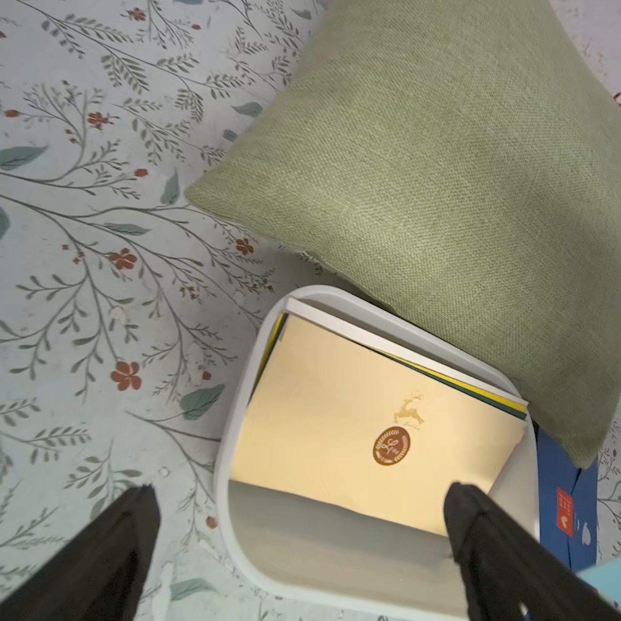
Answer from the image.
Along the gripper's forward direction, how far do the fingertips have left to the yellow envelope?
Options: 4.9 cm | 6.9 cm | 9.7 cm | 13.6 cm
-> 9.7 cm
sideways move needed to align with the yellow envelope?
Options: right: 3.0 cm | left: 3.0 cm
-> right: 3.0 cm
